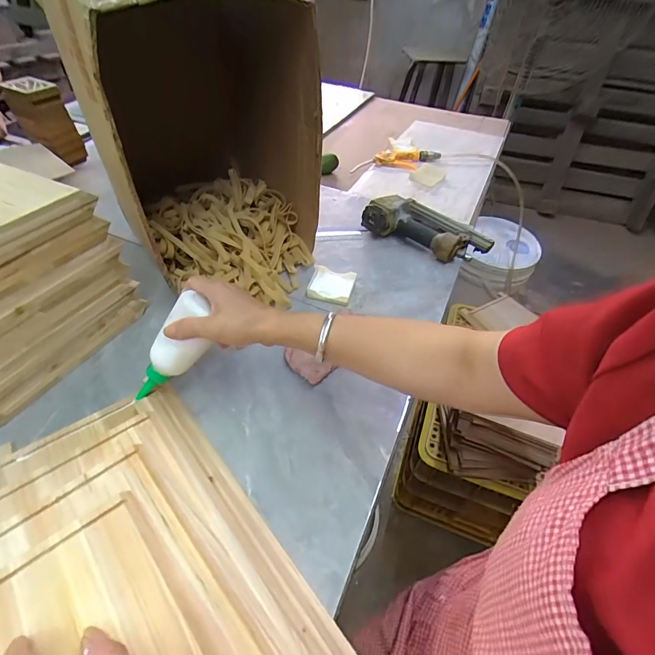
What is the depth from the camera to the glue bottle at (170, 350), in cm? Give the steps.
Edges: (198, 292), (137, 400)
True size parallel to the image plane ≈ 14.7 cm
Size in the image = √((198 − 137)² + (400 − 292)²) = 124 px
Focal length ≈ 380 px
Depth = focal length × true size / size in the image = 380 × 14.7 / 124 = 45.0 cm
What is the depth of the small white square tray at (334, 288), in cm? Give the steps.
Edges: (310, 280), (352, 290)
True size parallel to the image plane ≈ 7.8 cm
Size in the image = √((352 − 310)² + (290 − 280)²) = 43 px
Depth = focal length × true size / size in the image = 380 × 7.8 / 43 = 68.9 cm
